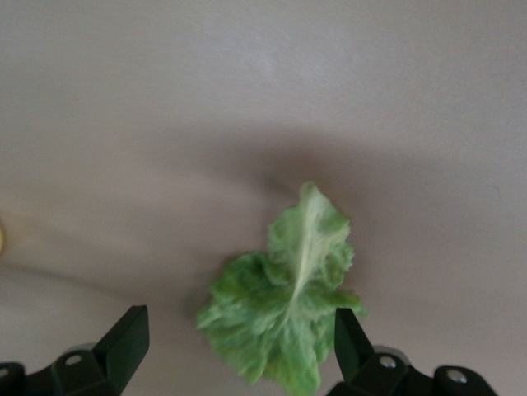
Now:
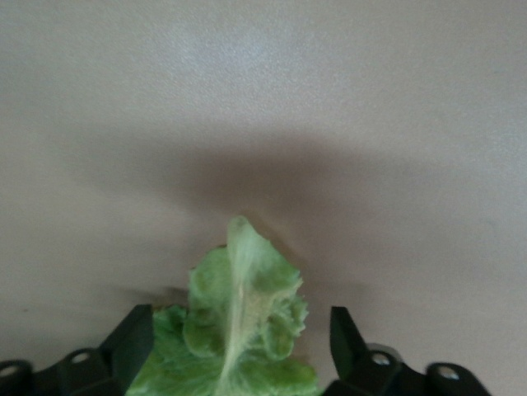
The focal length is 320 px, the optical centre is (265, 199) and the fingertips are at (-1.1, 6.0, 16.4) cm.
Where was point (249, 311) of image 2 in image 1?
[314, 249]
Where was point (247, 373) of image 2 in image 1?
[311, 296]
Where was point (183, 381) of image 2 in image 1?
[264, 303]
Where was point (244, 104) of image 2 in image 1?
[309, 105]
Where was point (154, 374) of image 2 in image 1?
[243, 297]
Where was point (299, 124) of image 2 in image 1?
[347, 119]
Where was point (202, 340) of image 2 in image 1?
[278, 273]
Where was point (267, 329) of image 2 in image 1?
[325, 264]
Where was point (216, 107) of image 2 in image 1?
[289, 108]
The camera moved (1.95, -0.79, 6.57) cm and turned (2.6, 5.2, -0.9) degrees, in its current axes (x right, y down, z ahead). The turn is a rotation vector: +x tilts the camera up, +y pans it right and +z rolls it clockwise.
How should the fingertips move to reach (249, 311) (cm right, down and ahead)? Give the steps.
Match in image 1: (314, 249)
Lens distortion: small
Corrected for the turn = (314, 249) rotated by (-2.6, -5.2, 0.9) degrees = (284, 264)
Disparity in y = 264 - 311 = -47 px
Pixels from centre = 264 - 199 = 65 px
Depth = (focal length * move down - pixels from centre * move ahead) / disparity = (320 * (-0.79) - 65 * 6.57) / (-47) = (-252.8 - 427.05) / (-47) = -679.85 / (-47) = 14.5 cm
Right of the camera = (x - centre x) * depth / focal length = (249 - 265) * 14.5 / 320 = -0.7 cm
Down from the camera = (y - centre y) * depth / focal length = (311 - 199) * 14.5 / 320 = 5.1 cm
From the fingertips = (right, down, depth) - fingertips = (-0.7, 5.1, 14.5) - (-1.1, 6.0, 16.4) = (0.4, -0.9, -1.9) cm
Would closing now pinch that exact spot? maybe
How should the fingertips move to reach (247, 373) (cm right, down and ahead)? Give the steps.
Match in image 1: (311, 296)
Lens distortion: small
Corrected for the turn = (311, 296) rotated by (-2.6, -5.2, 0.9) degrees = (280, 312)
Disparity in y = 312 - 373 = -61 px
Pixels from centre = 312 - 199 = 113 px
Depth = (focal length * move down - pixels from centre * move ahead) / disparity = (320 * (-0.79) - 113 * 6.57) / (-61) = (-252.8 - 742.41) / (-61) = -995.21 / (-61) = 16.3 cm
Right of the camera = (x - centre x) * depth / focal length = (247 - 265) * 16.3 / 320 = -0.9 cm
Down from the camera = (y - centre y) * depth / focal length = (373 - 199) * 16.3 / 320 = 8.9 cm
From the fingertips = (right, down, depth) - fingertips = (-0.9, 8.9, 16.3) - (-1.1, 6.0, 16.4) = (0.2, 2.9, -0.1) cm
Would closing now pinch that exact spot? no
